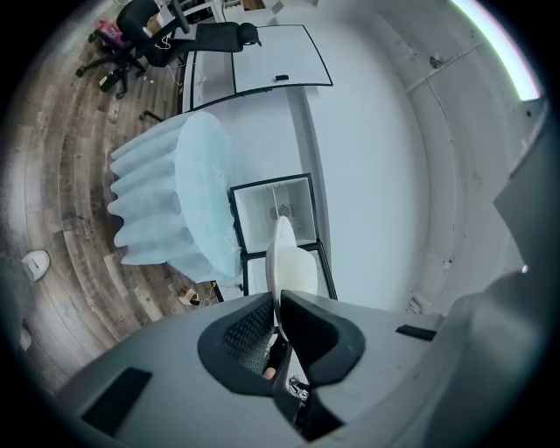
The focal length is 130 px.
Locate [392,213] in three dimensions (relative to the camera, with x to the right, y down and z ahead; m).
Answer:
(1.244, -0.112, 1.200)

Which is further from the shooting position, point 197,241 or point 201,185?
point 201,185

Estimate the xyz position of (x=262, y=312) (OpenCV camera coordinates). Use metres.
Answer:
(-0.012, 0.066, 0.087)

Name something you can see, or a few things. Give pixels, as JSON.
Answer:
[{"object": "plate", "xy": [283, 249]}]

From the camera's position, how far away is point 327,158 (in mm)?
1084

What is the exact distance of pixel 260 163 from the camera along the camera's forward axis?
1.20 m

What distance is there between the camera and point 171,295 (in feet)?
2.73

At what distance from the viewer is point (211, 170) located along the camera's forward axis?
0.54 meters

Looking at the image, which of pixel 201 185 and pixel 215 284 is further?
pixel 215 284

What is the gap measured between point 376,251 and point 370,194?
25.54 inches

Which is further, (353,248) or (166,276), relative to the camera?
(353,248)

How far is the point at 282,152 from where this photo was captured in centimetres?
119.4

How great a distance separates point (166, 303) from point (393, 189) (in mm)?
2378

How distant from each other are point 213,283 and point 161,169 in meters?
1.57

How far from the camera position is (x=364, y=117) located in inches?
39.17

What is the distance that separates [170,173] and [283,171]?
105.0cm

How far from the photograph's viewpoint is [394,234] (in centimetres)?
125.2

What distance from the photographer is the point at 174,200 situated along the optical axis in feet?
1.04
